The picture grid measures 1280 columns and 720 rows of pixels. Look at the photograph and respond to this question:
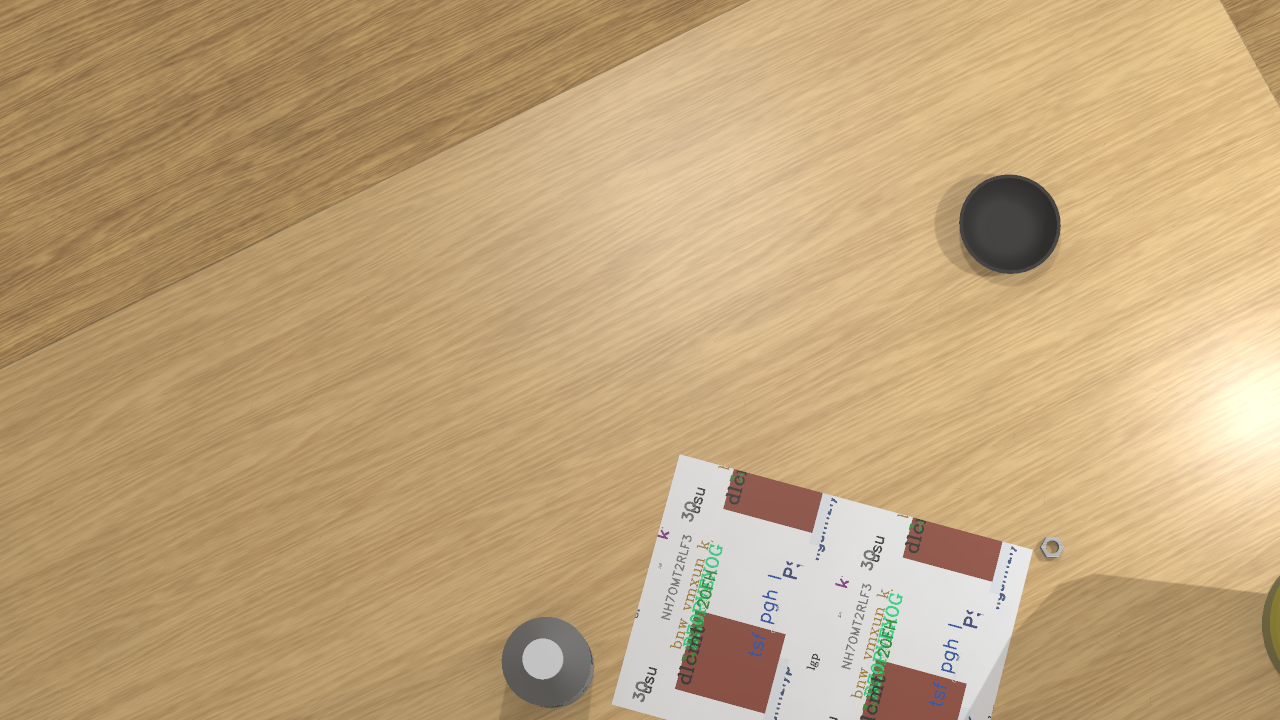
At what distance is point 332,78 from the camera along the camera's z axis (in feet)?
9.526

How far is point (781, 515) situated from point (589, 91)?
38.8cm

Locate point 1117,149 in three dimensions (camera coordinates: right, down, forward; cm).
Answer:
(39.7, -17.5, 210.8)

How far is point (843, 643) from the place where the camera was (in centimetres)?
204.8

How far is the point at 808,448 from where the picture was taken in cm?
207.3

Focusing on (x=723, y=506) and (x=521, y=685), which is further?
(x=723, y=506)

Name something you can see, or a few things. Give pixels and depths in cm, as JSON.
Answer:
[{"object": "nut", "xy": [1058, 547], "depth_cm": 205.3}, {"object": "bottle", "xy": [547, 662], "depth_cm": 187.2}]

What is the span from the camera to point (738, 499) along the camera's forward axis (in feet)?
6.780

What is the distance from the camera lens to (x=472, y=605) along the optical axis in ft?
6.744

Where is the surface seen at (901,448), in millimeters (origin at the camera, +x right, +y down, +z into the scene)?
(214, 72, 2072)

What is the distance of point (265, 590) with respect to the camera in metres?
2.059

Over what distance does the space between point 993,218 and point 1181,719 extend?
1.424 feet

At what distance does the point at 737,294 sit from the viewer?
2.092 metres

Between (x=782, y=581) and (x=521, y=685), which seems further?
(x=782, y=581)

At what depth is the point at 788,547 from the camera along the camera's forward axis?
206.0 cm

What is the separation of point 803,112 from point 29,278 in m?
1.127

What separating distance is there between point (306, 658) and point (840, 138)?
2.011ft
